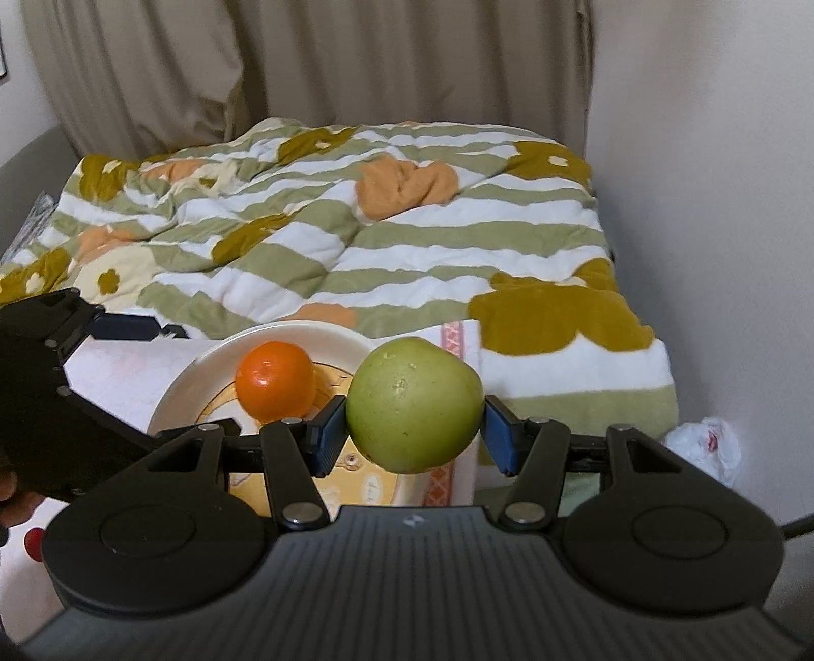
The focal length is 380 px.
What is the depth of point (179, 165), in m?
0.947
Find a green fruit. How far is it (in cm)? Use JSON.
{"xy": [413, 412], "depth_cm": 11.7}
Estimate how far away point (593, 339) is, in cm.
37.5
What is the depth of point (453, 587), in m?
0.041
